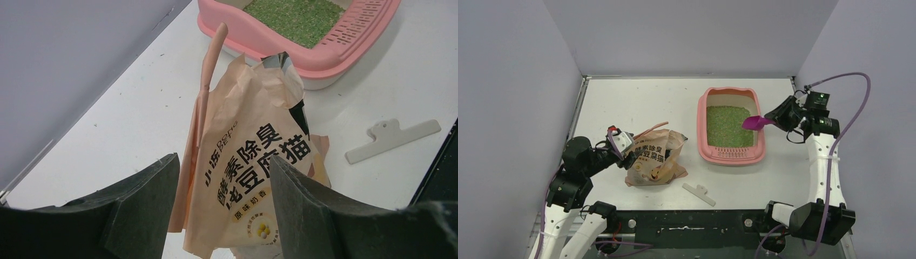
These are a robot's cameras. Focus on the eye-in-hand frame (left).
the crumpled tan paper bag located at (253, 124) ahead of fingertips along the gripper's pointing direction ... 6.2 centimeters.
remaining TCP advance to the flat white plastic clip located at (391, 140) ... 15.1 centimeters.
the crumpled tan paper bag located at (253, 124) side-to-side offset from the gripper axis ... 2.4 centimeters right.
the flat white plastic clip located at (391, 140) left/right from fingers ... 26.3 centimeters right.
